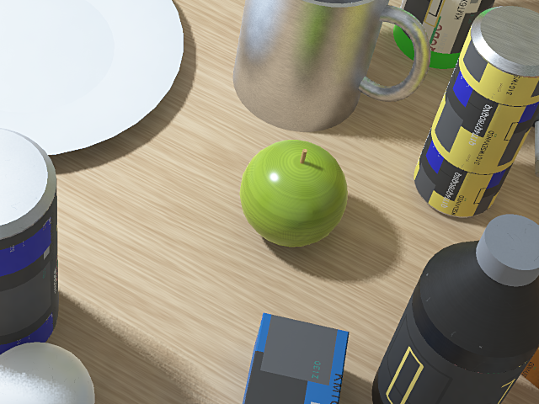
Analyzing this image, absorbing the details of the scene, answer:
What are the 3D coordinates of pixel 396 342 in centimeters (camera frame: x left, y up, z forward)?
(-6.4, -7.1, 55.9)

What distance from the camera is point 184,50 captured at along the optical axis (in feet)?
2.431

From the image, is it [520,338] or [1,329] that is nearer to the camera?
[520,338]

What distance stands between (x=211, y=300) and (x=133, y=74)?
0.167m

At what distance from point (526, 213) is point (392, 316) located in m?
0.124

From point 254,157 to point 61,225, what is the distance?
0.118 m

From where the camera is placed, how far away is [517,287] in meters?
0.494

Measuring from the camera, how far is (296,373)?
1.847 ft

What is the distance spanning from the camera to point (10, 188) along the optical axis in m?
0.503

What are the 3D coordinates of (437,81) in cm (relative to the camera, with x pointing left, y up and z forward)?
(-11.4, 8.2, 75.7)

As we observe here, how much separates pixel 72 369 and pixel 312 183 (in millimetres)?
171

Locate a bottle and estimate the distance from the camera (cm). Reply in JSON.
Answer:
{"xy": [467, 321], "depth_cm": 50.2}

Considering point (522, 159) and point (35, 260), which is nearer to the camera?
point (35, 260)

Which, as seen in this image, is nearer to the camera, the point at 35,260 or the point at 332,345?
the point at 35,260

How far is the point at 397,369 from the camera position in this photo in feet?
1.836

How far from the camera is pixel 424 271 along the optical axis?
1.730ft

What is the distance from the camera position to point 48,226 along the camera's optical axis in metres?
0.515

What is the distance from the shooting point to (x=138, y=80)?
70.3cm
